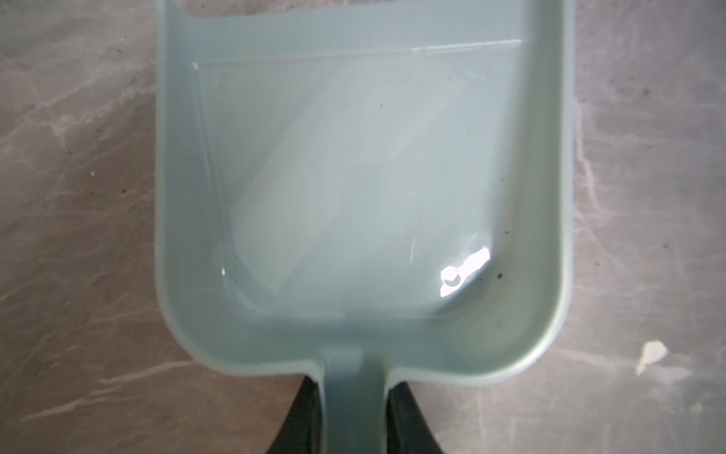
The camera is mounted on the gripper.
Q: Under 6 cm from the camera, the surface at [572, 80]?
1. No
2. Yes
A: 1.
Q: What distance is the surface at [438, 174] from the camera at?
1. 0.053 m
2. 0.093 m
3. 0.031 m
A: 2.
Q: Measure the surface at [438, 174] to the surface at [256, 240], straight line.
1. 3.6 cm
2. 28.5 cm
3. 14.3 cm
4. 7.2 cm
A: 4.
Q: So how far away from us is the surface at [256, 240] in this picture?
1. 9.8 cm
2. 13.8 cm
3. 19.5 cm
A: 1.
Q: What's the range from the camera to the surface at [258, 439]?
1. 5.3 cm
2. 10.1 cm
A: 2.
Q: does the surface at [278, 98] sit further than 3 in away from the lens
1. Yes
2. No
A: 1.
